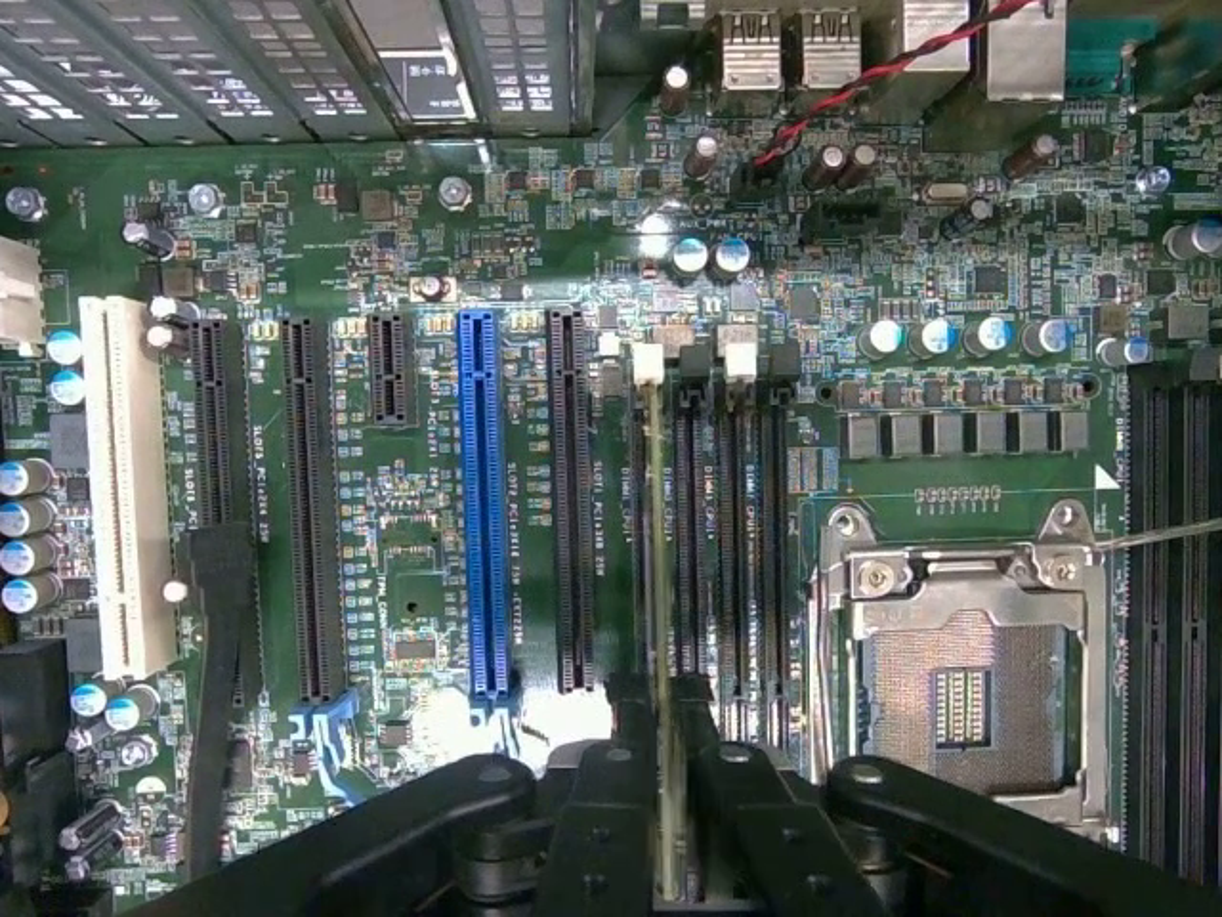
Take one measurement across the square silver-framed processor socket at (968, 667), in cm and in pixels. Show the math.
Actual size ≈ 7.6 cm
Opposite edges: (812, 667), (1108, 667)
Size in the image = 1108 - 812 = 296 px
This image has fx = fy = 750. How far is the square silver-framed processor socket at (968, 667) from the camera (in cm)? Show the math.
Distance = focal length * actual size / size in the image = 750 * 7.6 / 296 = 19.3 cm
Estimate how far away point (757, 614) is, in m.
0.18
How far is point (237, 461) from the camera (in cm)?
17.9
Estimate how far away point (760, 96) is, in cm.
16.8
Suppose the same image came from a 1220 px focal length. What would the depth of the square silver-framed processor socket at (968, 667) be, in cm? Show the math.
Distance = focal length * actual size / size in the image = 1220 * 7.6 / 296 = 31.3 cm
